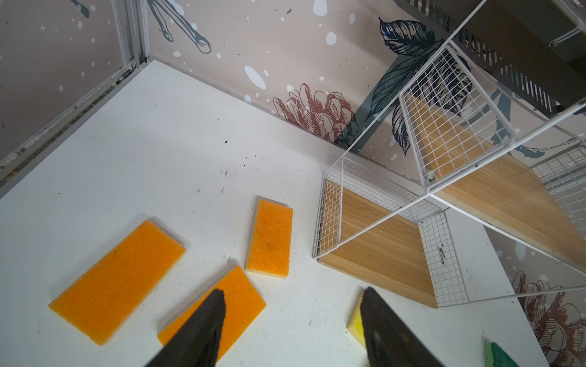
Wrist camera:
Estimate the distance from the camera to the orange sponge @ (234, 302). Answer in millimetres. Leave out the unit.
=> 283
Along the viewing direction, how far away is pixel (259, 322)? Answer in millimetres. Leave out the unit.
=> 301
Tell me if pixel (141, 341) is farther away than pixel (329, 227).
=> Nope
